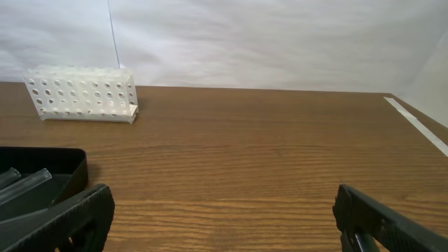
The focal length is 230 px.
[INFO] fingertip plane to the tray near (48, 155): 155 millimeters
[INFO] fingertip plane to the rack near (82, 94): 303 millimeters
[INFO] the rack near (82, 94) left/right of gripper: Left
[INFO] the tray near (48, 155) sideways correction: 252 millimeters left
